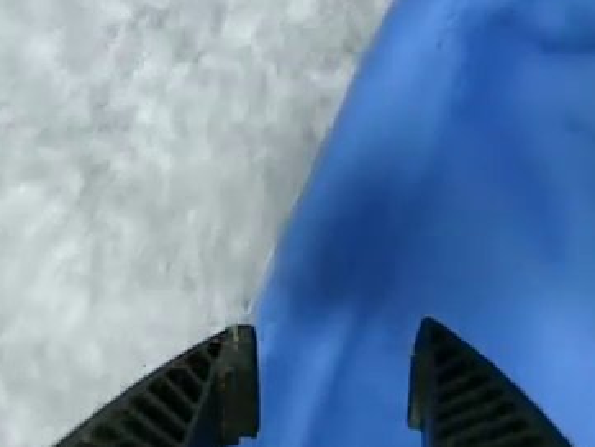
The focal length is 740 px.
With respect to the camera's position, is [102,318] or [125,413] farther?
[102,318]

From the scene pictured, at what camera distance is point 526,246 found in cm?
12.7

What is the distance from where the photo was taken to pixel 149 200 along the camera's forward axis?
125mm

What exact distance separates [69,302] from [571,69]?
0.09 meters

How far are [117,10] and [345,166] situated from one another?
0.139 feet

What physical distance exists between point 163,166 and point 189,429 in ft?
0.14

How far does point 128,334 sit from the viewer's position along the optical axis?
138mm

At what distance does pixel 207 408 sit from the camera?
0.355ft

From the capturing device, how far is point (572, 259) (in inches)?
5.04

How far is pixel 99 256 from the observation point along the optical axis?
0.13m

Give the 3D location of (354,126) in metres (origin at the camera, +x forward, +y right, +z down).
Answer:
(0.119, 0.009, -0.015)

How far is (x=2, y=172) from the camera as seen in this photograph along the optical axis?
121mm

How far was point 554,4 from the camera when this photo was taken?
11.1cm

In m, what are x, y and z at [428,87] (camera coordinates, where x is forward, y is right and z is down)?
(0.116, 0.020, -0.021)

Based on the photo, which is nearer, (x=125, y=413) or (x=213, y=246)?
(x=125, y=413)

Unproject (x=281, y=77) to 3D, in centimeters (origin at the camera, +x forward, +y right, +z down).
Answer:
(11.6, -0.3, -2.3)

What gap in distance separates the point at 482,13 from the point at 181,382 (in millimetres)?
71

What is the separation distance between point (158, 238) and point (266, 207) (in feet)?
0.07

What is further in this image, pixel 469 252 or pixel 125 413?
pixel 469 252

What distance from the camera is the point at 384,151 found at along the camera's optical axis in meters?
0.12

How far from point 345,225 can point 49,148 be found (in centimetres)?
5.0
